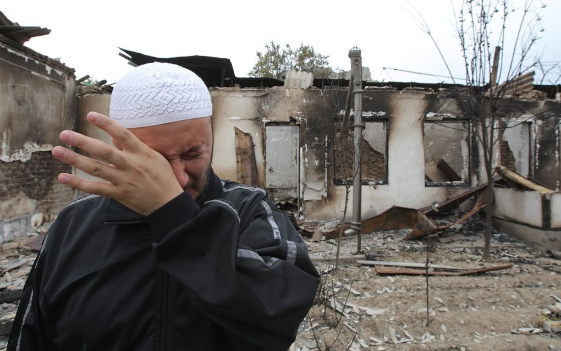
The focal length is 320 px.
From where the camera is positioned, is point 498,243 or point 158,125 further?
point 498,243

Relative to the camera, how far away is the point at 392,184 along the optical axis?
891 cm

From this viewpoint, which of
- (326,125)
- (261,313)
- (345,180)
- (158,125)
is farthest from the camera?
(326,125)

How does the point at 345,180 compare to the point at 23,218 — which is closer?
the point at 345,180

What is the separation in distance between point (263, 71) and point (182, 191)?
20126 millimetres

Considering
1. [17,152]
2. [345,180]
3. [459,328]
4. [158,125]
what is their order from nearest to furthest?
1. [158,125]
2. [459,328]
3. [345,180]
4. [17,152]

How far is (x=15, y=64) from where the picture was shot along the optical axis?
21.2 feet

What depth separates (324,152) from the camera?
8.81m

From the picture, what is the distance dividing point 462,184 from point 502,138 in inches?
86.1

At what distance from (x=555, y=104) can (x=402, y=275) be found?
7.60 meters

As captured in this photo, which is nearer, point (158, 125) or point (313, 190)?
point (158, 125)

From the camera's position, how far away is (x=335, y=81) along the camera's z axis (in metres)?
9.24

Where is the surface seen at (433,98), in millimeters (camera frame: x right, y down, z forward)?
(4229, -2133, 8938)

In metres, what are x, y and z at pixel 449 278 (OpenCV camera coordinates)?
(2.62, 1.59, 5.01)

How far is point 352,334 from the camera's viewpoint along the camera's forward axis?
352 cm

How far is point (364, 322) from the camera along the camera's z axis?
148 inches

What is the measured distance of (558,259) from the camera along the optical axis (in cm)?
603

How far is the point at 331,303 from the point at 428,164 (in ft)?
28.3

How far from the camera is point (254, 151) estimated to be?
28.8ft

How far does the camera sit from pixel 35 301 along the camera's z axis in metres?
1.01

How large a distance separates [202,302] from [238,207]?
0.37m

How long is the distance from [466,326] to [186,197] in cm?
401

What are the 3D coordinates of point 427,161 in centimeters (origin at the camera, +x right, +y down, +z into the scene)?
(565, -54, 1247)
